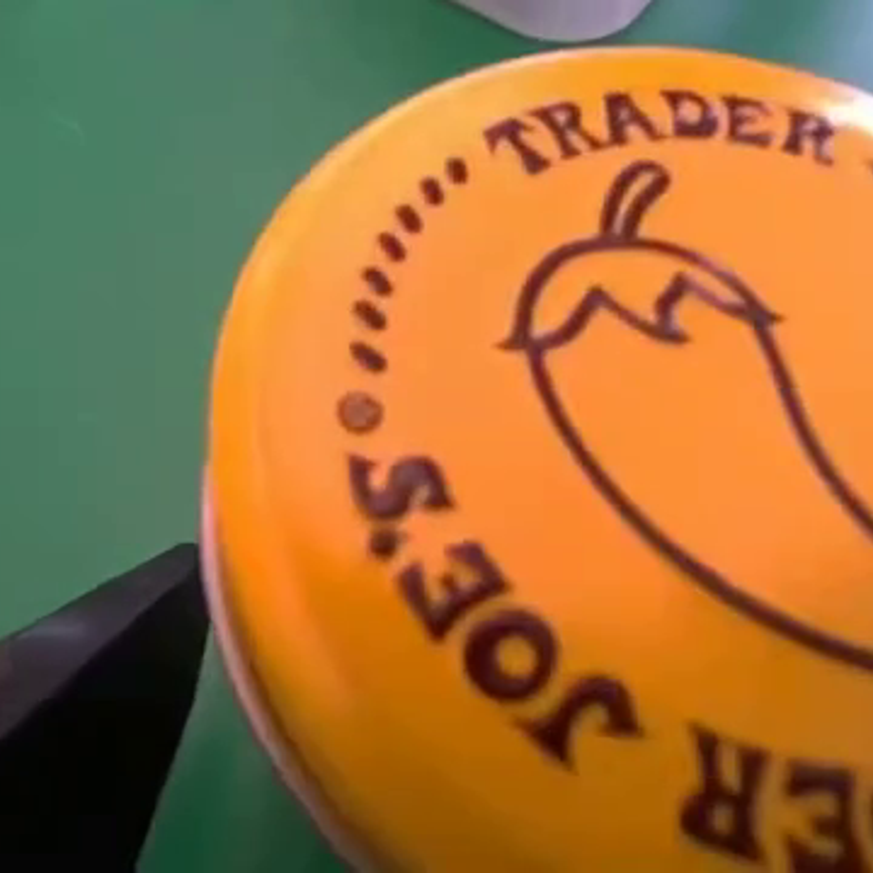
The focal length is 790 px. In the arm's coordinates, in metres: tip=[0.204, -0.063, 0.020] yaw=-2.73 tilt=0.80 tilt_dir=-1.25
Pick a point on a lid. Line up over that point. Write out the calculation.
Lid: at (665, 437)
Where the gripper would land: (428, 581)
Gap right in the image ≈ 0.011 m
Gap up in the image ≈ -0.003 m
Image right, in the arm's axes = (cos(yaw), sin(yaw)) = (cos(-2.73), sin(-2.73)) = (-0.916, -0.400)
Image up, in the arm's axes = (-sin(yaw), cos(yaw)) = (0.400, -0.916)
Move = gap right * image right + gap up * image up = 0.011 * (-0.916, -0.400) + (-0.003) * (0.400, -0.916) = (-0.011, -0.002) m
Target = tip + move = (0.204, -0.063) + (-0.011, -0.002) = (0.193, -0.065) m
Length of the move = sqrt((-0.011)^2 + (-0.002)^2) = 0.011 m
Already lined up (within 0.02 m)? 0.011 < 0.02, so yes
